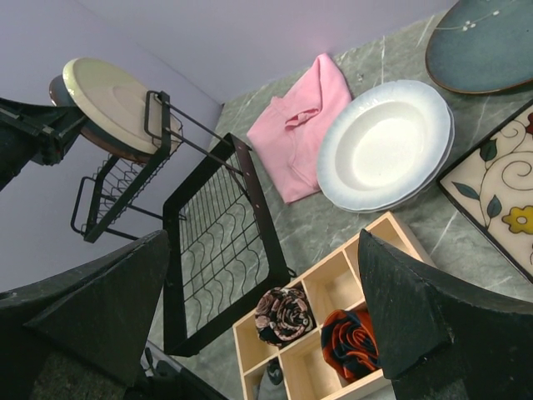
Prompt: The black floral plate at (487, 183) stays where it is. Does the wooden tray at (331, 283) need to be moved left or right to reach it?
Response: right

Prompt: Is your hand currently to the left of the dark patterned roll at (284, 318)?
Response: yes

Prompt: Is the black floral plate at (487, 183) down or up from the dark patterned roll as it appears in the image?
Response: up

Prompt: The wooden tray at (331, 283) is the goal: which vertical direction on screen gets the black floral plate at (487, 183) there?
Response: down

